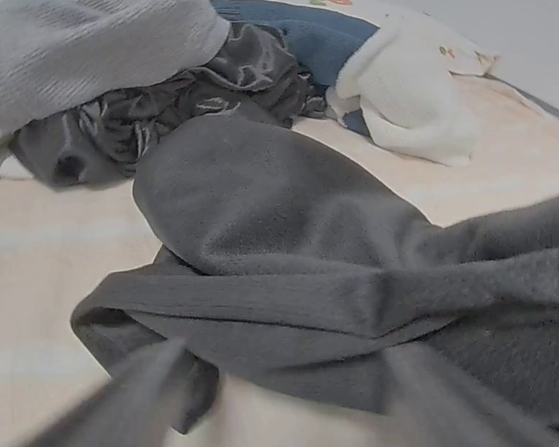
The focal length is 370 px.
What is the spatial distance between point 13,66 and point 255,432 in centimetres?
20.8

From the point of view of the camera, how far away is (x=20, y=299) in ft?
0.490

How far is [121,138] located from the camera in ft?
0.734

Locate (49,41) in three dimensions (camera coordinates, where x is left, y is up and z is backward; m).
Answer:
(0.128, 0.096, -0.171)

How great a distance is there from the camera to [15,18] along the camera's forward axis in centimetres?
17.1

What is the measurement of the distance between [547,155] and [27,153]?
0.552m

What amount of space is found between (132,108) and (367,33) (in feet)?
0.707

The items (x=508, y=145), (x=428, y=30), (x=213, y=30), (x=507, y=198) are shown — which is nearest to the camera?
(x=213, y=30)

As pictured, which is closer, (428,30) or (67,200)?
(67,200)

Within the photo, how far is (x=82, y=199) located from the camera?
0.690 ft

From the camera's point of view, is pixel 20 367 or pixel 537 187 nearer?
pixel 20 367

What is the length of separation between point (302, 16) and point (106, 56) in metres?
0.207

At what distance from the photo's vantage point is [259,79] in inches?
11.48

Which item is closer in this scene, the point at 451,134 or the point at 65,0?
the point at 65,0

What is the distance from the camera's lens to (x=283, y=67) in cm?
30.1

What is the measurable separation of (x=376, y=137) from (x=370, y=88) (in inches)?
1.93

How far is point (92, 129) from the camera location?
0.664ft

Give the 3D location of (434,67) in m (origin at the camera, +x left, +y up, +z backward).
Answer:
(-0.141, 0.137, -0.303)

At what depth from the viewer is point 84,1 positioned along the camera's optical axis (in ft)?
0.655

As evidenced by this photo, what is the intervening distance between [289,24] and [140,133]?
0.173 meters

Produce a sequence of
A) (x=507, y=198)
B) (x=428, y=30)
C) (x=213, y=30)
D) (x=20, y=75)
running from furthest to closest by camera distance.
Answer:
(x=428, y=30) → (x=507, y=198) → (x=213, y=30) → (x=20, y=75)

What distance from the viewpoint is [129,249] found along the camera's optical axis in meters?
0.189

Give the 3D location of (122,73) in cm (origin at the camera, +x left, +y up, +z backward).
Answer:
(10.0, 9.2, -21.3)
